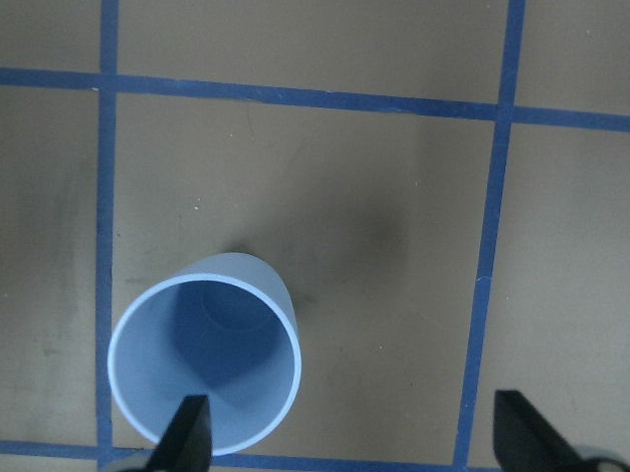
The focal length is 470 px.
Where along the depth axis is pixel [36, 169], counting from the camera?
(a) 10.8 inches (b) 30.0 inches (c) 18.0 inches (d) 6.5 inches
a
Where along the depth axis is pixel [434, 363], counting from the camera?
(a) 11.8 inches (b) 6.4 inches
a
Where along the depth axis is pixel [265, 74], counting from the camera?
(a) 2.7 inches (b) 5.3 inches (c) 10.6 inches
c
Where along the depth axis is pixel [284, 434], counting from the camera?
(a) 25.0 inches (b) 51.8 inches (c) 107.2 inches (d) 12.1 inches
d
Where along the depth axis is pixel [495, 418], counting from the camera?
(a) 8.5 inches (b) 5.7 inches (c) 2.5 inches (d) 3.8 inches
b
Where along the depth axis is pixel [592, 19], counting from the camera?
(a) 10.6 inches (b) 45.0 inches (c) 27.8 inches (d) 17.1 inches
a
What's the camera depth reading for pixel [483, 449]?
(a) 6.1 inches (b) 24.4 inches (c) 12.2 inches (d) 48.7 inches
c
I want to know how far pixel [495, 418] is from pixel [284, 434].
(a) 3.7 inches (b) 7.6 inches (c) 5.3 inches (d) 10.9 inches
b
